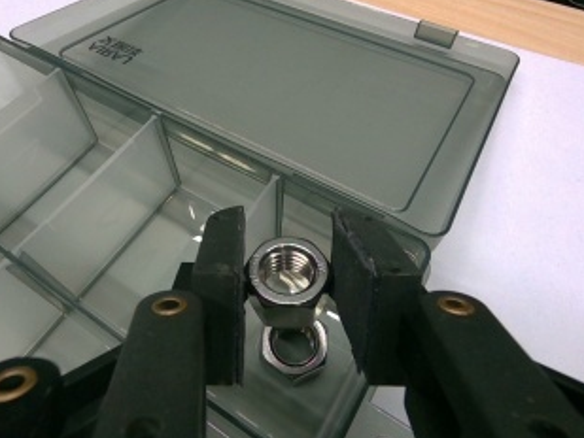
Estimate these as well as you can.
Give the pixel coordinates of a divider.
Answer: x=137, y=202
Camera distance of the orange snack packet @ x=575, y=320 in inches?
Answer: There isn't an orange snack packet in this view.
Let me know the depth of point x=431, y=82. Report lengths in inches.
Answer: approx. 8.0 in
